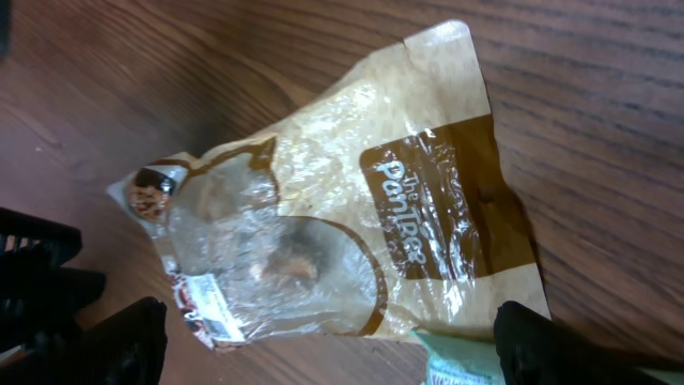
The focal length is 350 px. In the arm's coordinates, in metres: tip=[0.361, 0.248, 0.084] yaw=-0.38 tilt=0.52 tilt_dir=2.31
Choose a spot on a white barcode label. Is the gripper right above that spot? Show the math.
White barcode label: pixel (221, 325)
Where the gripper would land: (418, 232)
Error right in the image: about -0.113 m
Error up in the image: about -0.072 m
Image right, in the arm's axes = (cos(yaw), sin(yaw)) = (cos(-0.38), sin(-0.38)) = (0.929, -0.371)
Image up, in the arm's axes = (-sin(yaw), cos(yaw)) = (0.371, 0.929)
Move = error right * image right + error up * image up = -0.113 * (0.929, -0.371) + (-0.072) * (0.371, 0.929) = (-0.132, -0.025) m
Goal = tip + move = (0.361, 0.248) + (-0.132, -0.025) = (0.229, 0.223) m
Distance to move = sqrt((-0.132)^2 + (-0.025)^2) = 0.134 m
Lined up (within 0.02 m)? 0.134 >= 0.02, so no
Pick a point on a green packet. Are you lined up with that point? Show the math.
Green packet: pixel (462, 358)
Where the gripper would land: (418, 232)
Error right in the image: about 0.026 m
Error up in the image: about -0.053 m
Image right, in the arm's axes = (cos(yaw), sin(yaw)) = (cos(-0.38), sin(-0.38)) = (0.929, -0.371)
Image up, in the arm's axes = (-sin(yaw), cos(yaw)) = (0.371, 0.929)
Move = error right * image right + error up * image up = 0.026 * (0.929, -0.371) + (-0.053) * (0.371, 0.929) = (0.004, -0.059) m
Goal = tip + move = (0.361, 0.248) + (0.004, -0.059) = (0.365, 0.189) m
Distance to move = sqrt(0.004^2 + (-0.059)^2) = 0.059 m
Lined up (within 0.02 m)? 0.059 >= 0.02, so no
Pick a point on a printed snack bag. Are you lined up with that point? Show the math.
Printed snack bag: pixel (338, 228)
Where the gripper would land: (418, 232)
Error right in the image: about -0.041 m
Error up in the image: about -0.002 m
Image right, in the arm's axes = (cos(yaw), sin(yaw)) = (cos(-0.38), sin(-0.38)) = (0.929, -0.371)
Image up, in the arm's axes = (-sin(yaw), cos(yaw)) = (0.371, 0.929)
Move = error right * image right + error up * image up = -0.041 * (0.929, -0.371) + (-0.002) * (0.371, 0.929) = (-0.039, 0.013) m
Goal = tip + move = (0.361, 0.248) + (-0.039, 0.013) = (0.322, 0.261) m
Distance to move = sqrt((-0.039)^2 + 0.013^2) = 0.041 m
Lined up (within 0.02 m)? 0.041 >= 0.02, so no
